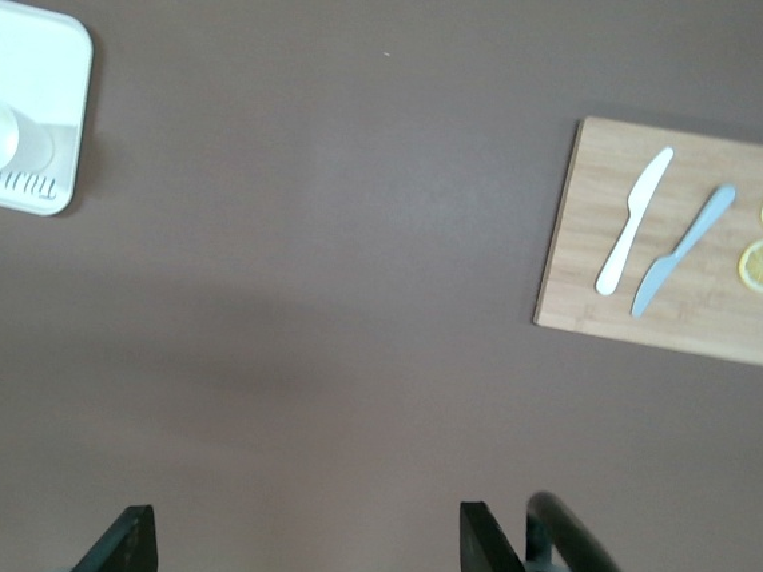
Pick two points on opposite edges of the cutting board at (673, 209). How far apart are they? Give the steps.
True size ≈ 24.2 cm
Endpoints: (649, 344), (687, 132)
Size in pixels = √((687 - 649)² + (344 - 132)²) = 215 px
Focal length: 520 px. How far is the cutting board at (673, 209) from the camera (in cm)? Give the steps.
Depth = focal length · true size / size in pixels = 520 · 24.2 / 215 = 58.5 cm
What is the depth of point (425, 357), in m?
0.631
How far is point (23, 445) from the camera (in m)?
0.662
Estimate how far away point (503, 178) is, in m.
0.595
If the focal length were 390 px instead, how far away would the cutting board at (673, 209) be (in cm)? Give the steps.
Depth = focal length · true size / size in pixels = 390 · 24.2 / 215 = 43.9 cm
